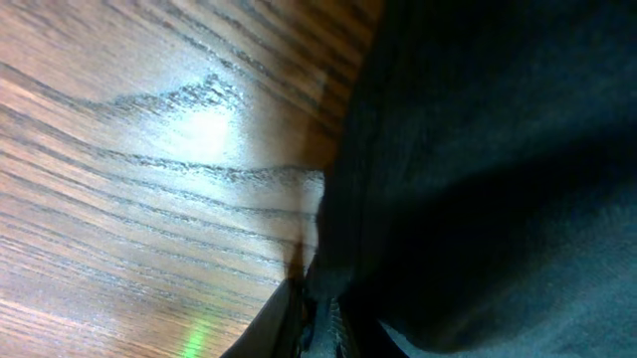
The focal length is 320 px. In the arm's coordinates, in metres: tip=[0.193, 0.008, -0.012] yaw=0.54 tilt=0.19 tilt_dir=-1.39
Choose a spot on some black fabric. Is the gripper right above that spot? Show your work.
Black fabric: pixel (479, 218)
Spot straight below the gripper: (316, 294)
Error right in the picture ~ 0.038 m
Error up in the picture ~ 0.032 m
Picture right, in the arm's axes = (cos(yaw), sin(yaw)) = (cos(0.54), sin(0.54)) = (0.858, 0.514)
Picture up, in the arm's axes = (-sin(yaw), cos(yaw)) = (-0.514, 0.858)
Move = error right * picture right + error up * picture up = 0.038 * (0.858, 0.514) + 0.032 * (-0.514, 0.858) = (0.016, 0.047) m
New position = tip + move = (0.193, 0.008) + (0.016, 0.047) = (0.209, 0.055) m
Length of the move = sqrt(0.016**2 + 0.047**2) = 0.050 m
Lined up (within 0.02 m)? 0.050 >= 0.02, so no
